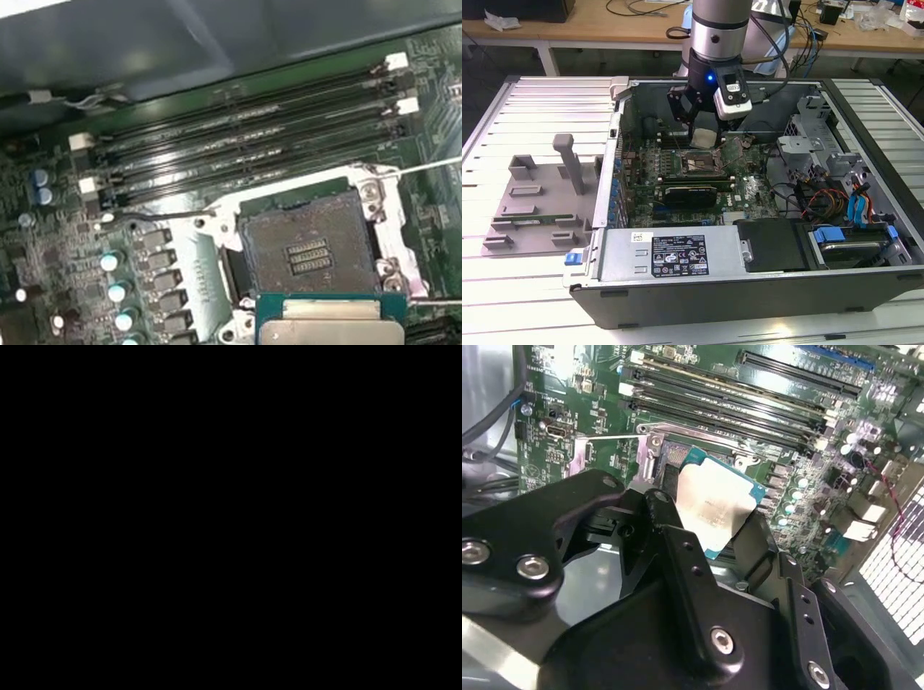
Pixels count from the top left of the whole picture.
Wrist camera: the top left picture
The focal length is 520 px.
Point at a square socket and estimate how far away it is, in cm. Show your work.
Pixel: (301, 251)
Edges: (249, 267), (370, 239)
Size in pixels = sqrt((370 - 249)^2 + (267 - 239)^2) = 124 px
True size ≈ 5.9 cm
Depth = focal length * true size / size in pixels = 520 * 5.9 / 124 = 24.7 cm
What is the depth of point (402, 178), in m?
0.25
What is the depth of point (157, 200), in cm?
25.2
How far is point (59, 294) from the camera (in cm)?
25.2
